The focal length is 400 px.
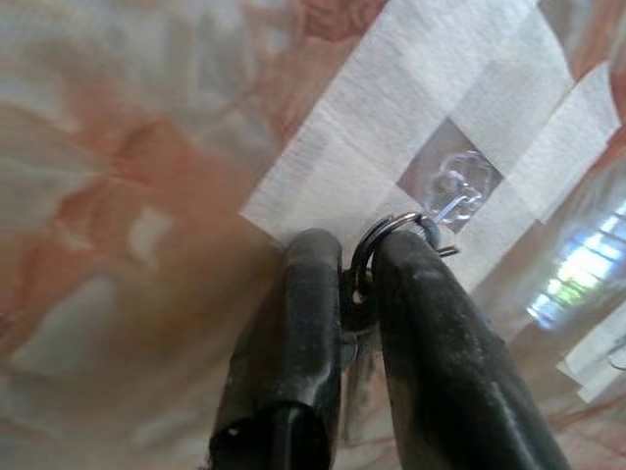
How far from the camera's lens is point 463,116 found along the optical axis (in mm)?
106

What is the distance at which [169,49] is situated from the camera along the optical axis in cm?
7.5

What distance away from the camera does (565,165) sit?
5.22 inches

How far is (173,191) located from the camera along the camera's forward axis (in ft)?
0.293

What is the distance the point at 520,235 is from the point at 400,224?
0.056 meters

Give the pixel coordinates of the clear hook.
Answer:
(455, 191)

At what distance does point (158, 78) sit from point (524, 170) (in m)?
0.110

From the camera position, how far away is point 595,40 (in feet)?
0.363

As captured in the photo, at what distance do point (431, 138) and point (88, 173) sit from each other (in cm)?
8.3

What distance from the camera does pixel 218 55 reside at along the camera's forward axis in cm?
7.9

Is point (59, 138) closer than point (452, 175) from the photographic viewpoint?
Yes

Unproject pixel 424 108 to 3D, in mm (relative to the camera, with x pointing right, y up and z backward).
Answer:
(29, 33, -101)

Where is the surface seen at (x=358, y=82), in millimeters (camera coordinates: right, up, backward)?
(11, 36, -92)

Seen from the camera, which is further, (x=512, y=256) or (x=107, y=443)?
(x=512, y=256)

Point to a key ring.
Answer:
(363,254)

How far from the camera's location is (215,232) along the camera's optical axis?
0.321 feet

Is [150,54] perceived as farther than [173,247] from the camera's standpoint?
No

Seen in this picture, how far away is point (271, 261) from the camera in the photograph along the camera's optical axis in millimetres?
108

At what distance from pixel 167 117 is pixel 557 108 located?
11.1cm
